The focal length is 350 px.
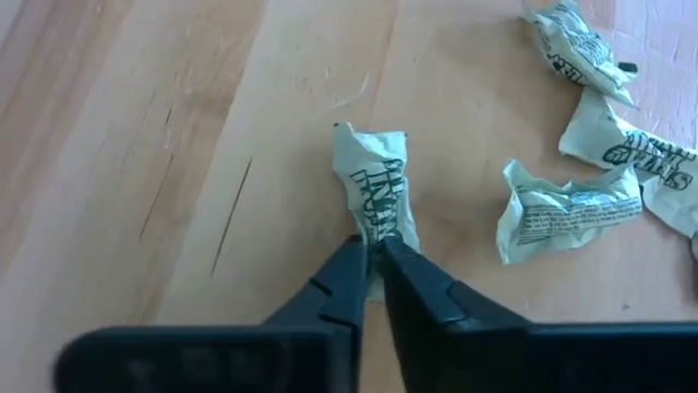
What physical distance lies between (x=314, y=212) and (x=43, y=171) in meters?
0.080

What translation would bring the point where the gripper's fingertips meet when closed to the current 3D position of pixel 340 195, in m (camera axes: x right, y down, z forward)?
(-0.012, -0.018, 0.002)

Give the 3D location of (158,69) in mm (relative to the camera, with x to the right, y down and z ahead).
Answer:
(-60, -40, 113)

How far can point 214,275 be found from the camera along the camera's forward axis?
0.102m

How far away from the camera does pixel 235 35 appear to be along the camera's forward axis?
119 mm

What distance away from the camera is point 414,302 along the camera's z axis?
0.076 meters

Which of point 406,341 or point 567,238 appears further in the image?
point 567,238

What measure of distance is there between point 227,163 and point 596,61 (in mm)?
128

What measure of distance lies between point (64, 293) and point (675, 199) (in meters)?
0.194

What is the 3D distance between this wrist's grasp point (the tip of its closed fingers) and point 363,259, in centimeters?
2.1

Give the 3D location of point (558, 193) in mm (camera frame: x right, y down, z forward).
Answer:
(65, 0, 109)

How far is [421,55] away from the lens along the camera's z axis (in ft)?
0.411

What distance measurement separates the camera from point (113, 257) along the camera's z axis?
0.100 meters

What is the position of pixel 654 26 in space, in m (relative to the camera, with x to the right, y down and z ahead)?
(0.124, -0.067, 0.141)

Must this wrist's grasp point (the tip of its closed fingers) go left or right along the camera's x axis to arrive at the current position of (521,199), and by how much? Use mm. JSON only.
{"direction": "right", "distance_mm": 43}

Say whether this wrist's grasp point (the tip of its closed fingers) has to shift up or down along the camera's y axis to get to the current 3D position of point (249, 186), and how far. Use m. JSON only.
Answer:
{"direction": "up", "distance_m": 0.021}

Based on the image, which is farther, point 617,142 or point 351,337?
point 617,142

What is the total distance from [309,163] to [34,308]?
8.5 cm

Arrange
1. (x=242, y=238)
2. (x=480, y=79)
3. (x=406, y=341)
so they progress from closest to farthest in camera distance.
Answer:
(x=406, y=341) < (x=242, y=238) < (x=480, y=79)

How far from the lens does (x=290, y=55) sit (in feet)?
0.392

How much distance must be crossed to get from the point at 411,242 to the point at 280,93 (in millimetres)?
63

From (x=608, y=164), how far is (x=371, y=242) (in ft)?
0.283

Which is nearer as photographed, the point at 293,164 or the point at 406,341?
the point at 406,341

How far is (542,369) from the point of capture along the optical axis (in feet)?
0.124

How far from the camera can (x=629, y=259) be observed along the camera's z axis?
0.388 ft

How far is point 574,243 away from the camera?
0.110 metres

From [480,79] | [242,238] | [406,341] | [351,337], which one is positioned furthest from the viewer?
[480,79]
